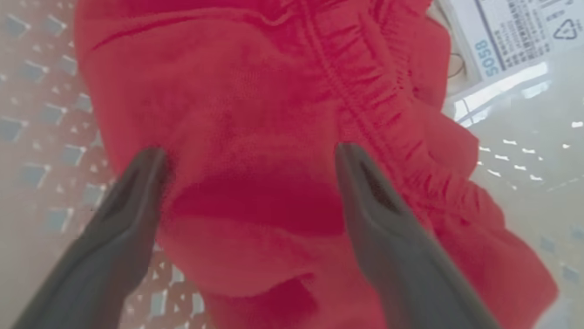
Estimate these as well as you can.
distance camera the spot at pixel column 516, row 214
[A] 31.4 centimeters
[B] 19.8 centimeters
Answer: [B]
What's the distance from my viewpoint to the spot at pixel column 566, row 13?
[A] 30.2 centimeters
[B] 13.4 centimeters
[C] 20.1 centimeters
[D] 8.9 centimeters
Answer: [C]
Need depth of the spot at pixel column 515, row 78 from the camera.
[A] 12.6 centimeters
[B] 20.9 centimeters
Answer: [B]
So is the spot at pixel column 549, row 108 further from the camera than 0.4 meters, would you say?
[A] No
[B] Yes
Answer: [A]
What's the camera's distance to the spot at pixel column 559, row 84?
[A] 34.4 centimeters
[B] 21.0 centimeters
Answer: [B]
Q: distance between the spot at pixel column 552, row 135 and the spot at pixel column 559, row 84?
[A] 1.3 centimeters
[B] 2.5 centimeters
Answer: [B]
